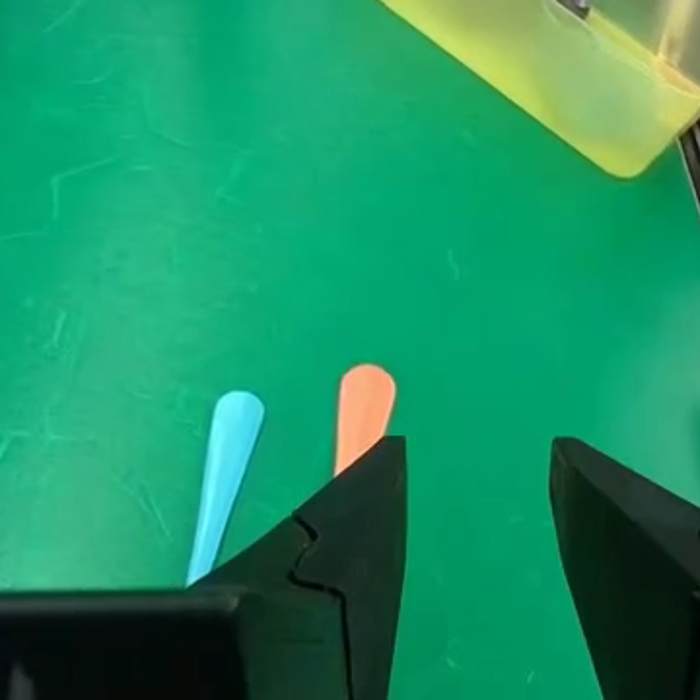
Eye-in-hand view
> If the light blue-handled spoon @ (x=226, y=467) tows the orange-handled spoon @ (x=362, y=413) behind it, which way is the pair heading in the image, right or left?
left
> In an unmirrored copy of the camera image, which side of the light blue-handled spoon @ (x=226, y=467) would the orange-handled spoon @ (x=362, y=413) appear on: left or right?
right
